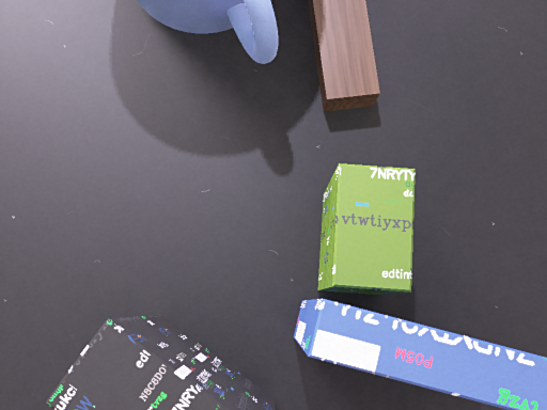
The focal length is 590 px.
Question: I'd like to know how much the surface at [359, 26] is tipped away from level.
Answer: approximately 0°

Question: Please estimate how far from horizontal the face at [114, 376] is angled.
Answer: approximately 0°

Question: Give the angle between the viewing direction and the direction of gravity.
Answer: approximately 9°

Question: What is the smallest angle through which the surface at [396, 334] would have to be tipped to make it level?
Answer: approximately 0°

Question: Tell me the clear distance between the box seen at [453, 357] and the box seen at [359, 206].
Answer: approximately 7 mm

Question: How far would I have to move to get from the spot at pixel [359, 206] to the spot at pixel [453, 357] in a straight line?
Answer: approximately 70 mm

